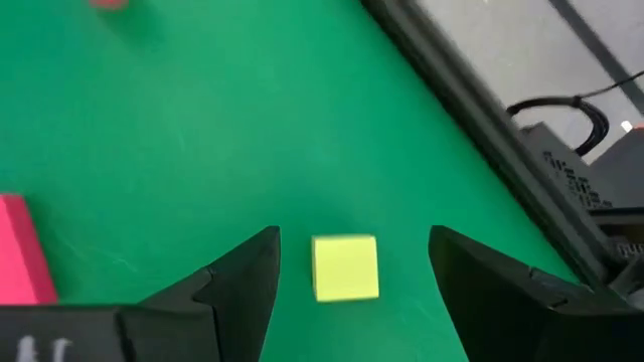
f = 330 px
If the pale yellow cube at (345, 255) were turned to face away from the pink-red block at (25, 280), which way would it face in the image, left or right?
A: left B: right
B
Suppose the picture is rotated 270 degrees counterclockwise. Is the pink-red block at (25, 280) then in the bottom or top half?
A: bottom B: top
B
